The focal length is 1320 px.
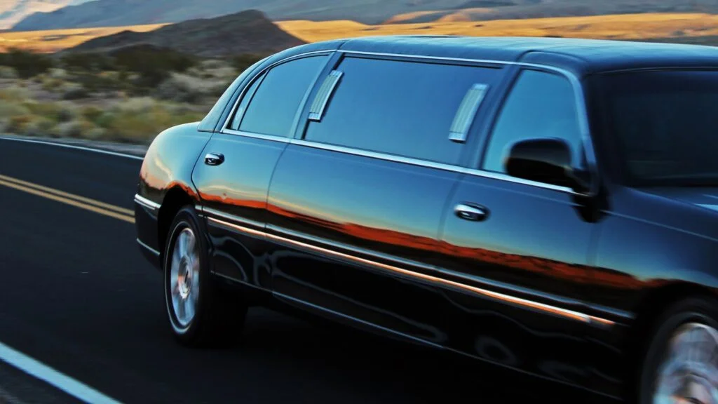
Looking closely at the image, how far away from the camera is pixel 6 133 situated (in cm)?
2723

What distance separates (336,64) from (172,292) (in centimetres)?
194

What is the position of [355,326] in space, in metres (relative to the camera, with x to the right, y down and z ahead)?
(-0.02, 0.60, 6.33)

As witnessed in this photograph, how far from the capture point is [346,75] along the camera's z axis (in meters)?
6.82

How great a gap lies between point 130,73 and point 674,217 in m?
45.3

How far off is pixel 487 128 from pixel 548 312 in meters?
1.02

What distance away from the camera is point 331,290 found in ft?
21.2

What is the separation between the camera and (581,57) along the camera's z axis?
5.55 meters

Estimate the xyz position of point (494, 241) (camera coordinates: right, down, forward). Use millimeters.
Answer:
(550, 161, 5355)

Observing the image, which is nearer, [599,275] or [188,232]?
[599,275]

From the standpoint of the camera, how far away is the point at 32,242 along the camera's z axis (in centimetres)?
1163

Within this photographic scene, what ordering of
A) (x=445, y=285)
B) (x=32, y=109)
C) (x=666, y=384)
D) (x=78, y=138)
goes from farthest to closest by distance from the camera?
(x=32, y=109)
(x=78, y=138)
(x=445, y=285)
(x=666, y=384)

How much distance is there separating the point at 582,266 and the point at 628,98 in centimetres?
86

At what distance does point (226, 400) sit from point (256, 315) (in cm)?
216

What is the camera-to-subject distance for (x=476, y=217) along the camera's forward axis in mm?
5508

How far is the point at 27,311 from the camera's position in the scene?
8.59 meters

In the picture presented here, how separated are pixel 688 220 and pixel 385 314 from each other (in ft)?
6.05

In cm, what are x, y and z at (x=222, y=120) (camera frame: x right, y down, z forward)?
(-81, -49, 786)

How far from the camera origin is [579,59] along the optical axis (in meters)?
5.51

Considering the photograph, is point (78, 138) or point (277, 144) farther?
point (78, 138)

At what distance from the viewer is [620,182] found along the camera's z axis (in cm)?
500

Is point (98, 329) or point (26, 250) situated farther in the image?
point (26, 250)

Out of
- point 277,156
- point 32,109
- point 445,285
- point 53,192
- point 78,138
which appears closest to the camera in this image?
point 445,285
